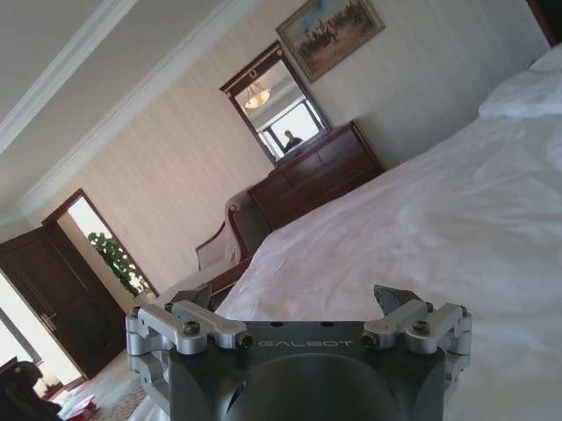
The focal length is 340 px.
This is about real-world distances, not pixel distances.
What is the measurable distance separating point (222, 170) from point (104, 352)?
2862mm

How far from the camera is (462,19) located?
9.185 feet

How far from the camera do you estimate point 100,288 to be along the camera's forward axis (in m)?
4.716

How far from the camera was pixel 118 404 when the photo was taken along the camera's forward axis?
278.8 centimetres

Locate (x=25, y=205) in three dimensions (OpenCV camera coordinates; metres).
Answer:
(-3.371, -0.096, 4.565)

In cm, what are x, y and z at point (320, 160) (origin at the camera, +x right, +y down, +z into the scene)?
(37.6, -45.7, 297.3)

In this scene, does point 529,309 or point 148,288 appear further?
point 148,288

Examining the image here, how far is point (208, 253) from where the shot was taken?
13.028 ft

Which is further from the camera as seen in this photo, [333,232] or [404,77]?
[404,77]

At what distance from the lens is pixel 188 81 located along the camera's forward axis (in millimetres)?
3544

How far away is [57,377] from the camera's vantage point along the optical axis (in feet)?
14.060

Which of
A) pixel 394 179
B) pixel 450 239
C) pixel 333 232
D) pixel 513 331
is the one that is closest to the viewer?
pixel 513 331

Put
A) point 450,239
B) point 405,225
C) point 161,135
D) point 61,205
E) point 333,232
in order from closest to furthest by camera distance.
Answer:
1. point 450,239
2. point 405,225
3. point 333,232
4. point 161,135
5. point 61,205

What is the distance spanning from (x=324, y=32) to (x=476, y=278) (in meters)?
3.138

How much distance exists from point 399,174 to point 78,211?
4534 millimetres

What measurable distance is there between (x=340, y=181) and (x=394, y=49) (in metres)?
1.263

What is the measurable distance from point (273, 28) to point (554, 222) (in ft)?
10.678

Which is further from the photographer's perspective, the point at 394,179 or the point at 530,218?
the point at 394,179

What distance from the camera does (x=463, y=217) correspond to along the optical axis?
2.042 ft

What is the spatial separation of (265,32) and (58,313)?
4.035m

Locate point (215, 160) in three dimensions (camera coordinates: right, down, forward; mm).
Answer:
(-660, -573, 3725)

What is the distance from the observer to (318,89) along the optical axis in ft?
10.649

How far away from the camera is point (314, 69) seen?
3.195 m
